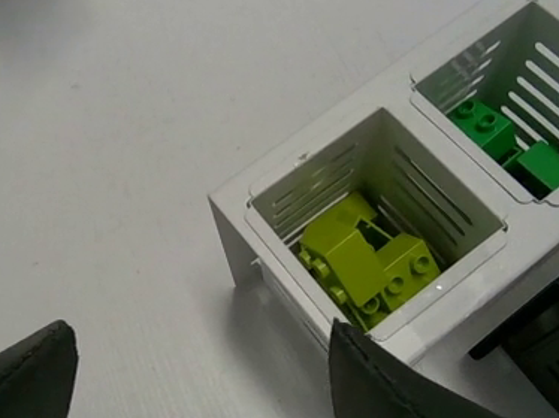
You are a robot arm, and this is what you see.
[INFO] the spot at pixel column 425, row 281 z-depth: 11.4 in
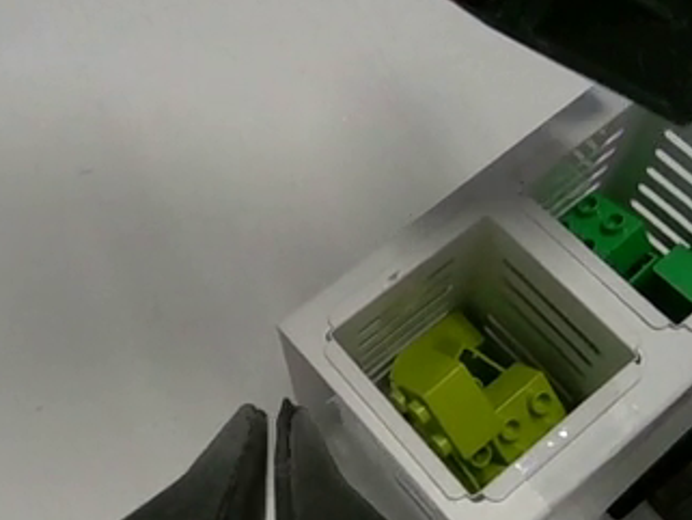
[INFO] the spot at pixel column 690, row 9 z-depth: 9.7 in
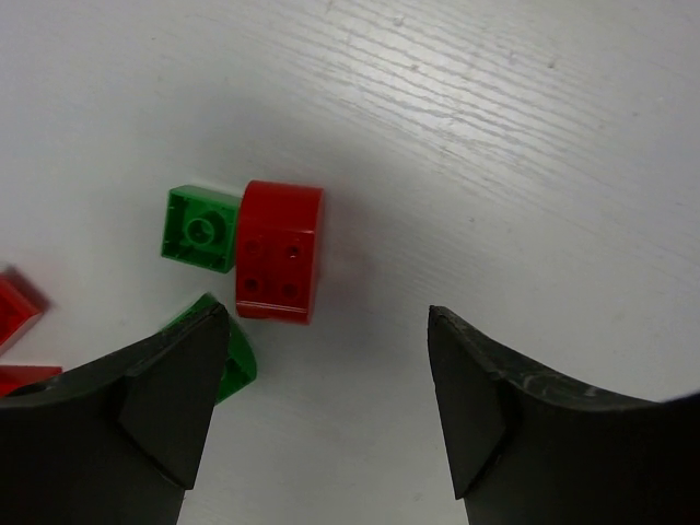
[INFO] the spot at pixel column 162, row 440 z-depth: 3.8 in
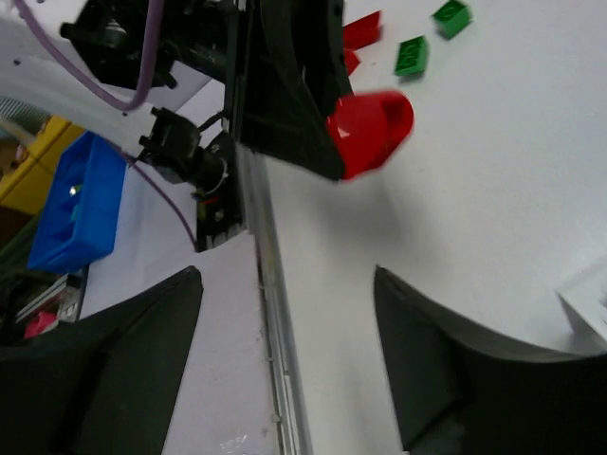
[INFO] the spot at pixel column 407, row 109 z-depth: 9.2 in
